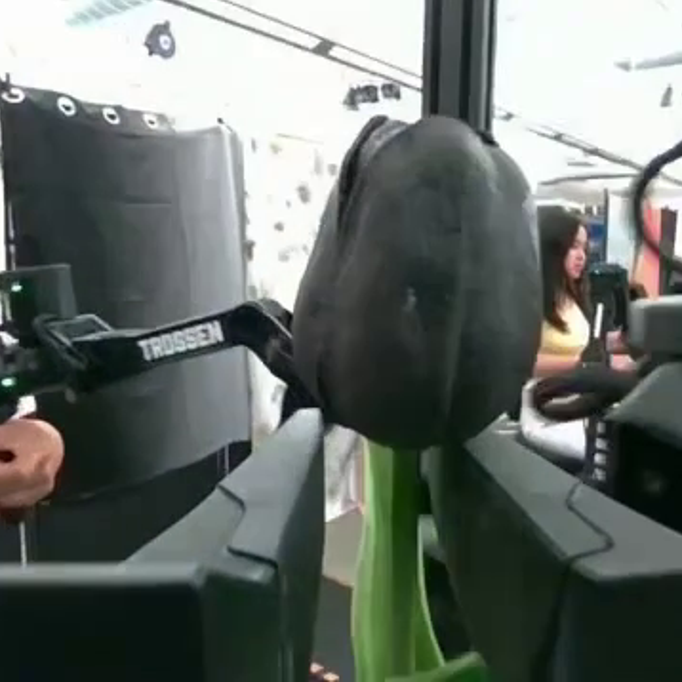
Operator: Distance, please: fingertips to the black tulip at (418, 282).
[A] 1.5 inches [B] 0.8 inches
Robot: A
